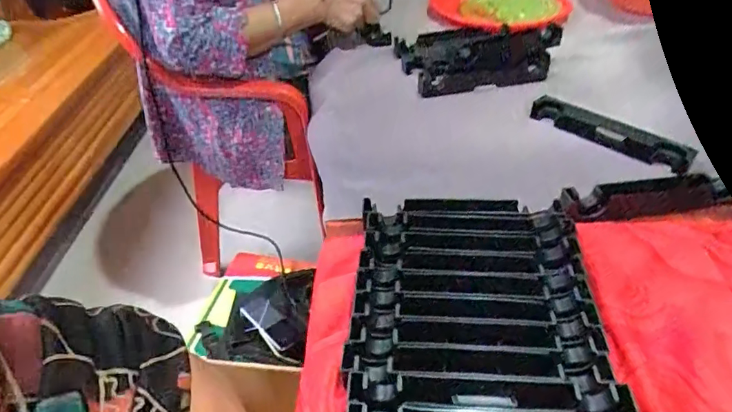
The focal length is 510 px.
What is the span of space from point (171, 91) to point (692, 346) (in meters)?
0.85

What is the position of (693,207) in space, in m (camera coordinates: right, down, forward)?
(0.344, 0.002, 0.532)

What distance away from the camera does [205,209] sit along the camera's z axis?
1159 mm

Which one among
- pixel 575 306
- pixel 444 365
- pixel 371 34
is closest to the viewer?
pixel 444 365

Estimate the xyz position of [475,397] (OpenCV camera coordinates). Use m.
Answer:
(0.078, 0.136, 0.360)

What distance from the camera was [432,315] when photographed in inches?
16.09

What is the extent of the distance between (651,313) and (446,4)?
79.2cm

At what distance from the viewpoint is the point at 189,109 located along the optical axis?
88.9 centimetres

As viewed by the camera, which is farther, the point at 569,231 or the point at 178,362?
the point at 569,231

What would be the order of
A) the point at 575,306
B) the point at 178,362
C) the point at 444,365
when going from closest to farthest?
1. the point at 178,362
2. the point at 444,365
3. the point at 575,306

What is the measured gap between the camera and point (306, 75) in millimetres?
975

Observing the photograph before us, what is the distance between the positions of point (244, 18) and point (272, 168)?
29.3 centimetres

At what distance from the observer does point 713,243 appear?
505 millimetres

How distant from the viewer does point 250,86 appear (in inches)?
35.04

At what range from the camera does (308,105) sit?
0.91m

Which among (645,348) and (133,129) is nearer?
(645,348)

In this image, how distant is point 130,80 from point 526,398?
1138 mm

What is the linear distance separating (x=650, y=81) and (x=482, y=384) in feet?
2.00

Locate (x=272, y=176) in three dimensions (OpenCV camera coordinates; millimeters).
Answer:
(-189, -61, 1027)

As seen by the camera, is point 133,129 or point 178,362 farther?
point 133,129

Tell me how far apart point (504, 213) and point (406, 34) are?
0.66 m

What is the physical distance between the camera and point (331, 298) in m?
0.45

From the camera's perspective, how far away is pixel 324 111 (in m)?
0.89
